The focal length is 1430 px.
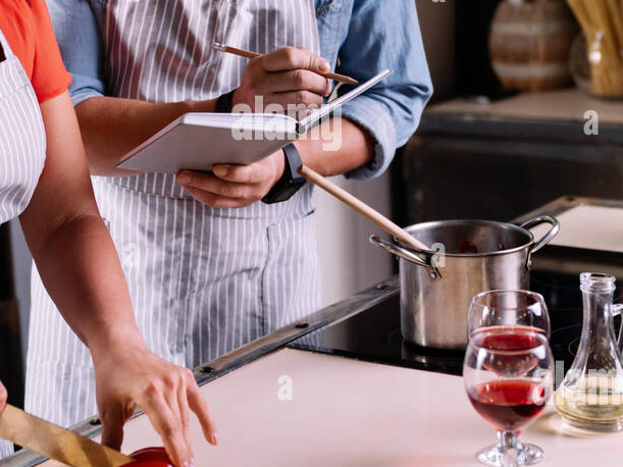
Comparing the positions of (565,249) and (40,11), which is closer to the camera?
(40,11)

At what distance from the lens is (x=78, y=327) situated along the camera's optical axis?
6.01 feet

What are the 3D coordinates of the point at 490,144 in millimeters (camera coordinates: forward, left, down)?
(4151, -520, -259)

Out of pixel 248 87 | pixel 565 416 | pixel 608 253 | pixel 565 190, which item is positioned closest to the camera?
pixel 565 416

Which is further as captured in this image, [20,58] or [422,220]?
[422,220]

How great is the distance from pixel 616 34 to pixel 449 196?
68cm

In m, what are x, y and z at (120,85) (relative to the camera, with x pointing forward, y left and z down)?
(2.47, 0.33, -0.26)

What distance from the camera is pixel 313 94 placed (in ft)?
7.08

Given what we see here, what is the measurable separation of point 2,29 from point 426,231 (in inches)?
26.5

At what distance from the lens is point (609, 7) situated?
13.8 feet

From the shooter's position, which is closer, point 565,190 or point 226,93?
point 226,93

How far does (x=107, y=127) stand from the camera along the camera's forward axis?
2308mm

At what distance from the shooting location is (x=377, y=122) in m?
2.51

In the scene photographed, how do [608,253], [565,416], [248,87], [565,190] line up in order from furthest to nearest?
[565,190] > [608,253] > [248,87] > [565,416]

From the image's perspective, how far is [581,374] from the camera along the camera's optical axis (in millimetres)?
1764

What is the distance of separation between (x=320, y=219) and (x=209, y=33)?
5.97 feet

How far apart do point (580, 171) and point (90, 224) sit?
2371mm

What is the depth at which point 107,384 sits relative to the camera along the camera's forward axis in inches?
66.4

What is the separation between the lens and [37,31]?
1.99 m

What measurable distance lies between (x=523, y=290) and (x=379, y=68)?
70 centimetres

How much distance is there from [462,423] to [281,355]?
0.38m

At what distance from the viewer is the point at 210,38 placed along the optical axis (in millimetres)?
2481

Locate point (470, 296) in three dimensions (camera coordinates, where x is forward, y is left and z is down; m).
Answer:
(1.99, -0.22, 0.09)
